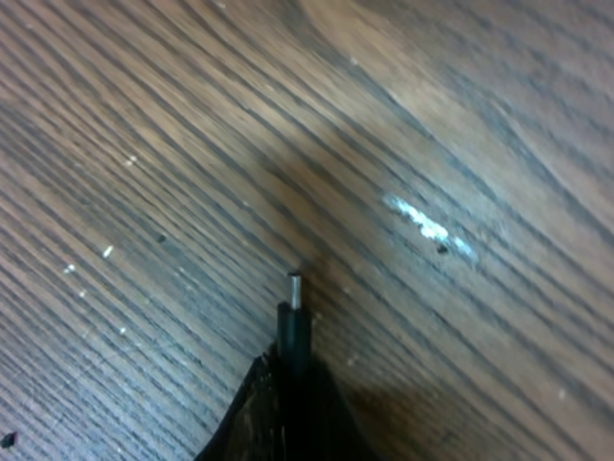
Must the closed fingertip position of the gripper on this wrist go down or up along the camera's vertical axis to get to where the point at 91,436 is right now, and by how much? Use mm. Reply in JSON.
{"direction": "down", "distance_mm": 17}

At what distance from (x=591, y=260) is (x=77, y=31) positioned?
5.36 inches

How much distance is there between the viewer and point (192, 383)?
0.332ft

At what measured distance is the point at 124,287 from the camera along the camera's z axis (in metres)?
0.102

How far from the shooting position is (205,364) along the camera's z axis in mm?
102

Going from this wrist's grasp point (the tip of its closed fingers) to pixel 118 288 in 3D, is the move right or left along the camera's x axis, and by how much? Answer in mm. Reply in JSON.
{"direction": "left", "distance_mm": 46}

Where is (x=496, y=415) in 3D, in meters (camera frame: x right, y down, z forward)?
(0.045, 0.044, 0.098)

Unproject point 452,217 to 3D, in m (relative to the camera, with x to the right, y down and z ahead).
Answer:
(0.034, -0.003, 0.098)

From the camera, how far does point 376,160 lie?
0.323 feet

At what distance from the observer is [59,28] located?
0.102m

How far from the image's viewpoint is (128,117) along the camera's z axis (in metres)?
0.101

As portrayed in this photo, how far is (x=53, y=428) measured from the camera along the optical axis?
103 millimetres

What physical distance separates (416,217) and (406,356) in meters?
0.033

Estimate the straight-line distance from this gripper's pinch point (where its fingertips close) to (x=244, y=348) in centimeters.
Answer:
1.6

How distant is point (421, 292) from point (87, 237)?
0.271 feet

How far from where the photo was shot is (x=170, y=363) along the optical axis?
10.2 cm

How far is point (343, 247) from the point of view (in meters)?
0.099

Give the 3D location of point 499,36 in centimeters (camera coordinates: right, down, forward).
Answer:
(4.5, -4.6, 9.7)

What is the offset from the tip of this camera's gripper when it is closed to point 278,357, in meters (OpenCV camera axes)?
(-0.006, -0.004, 0.003)

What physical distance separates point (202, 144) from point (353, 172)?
1.46 inches

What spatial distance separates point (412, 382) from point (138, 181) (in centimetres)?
8.2

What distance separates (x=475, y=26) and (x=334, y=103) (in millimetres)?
38
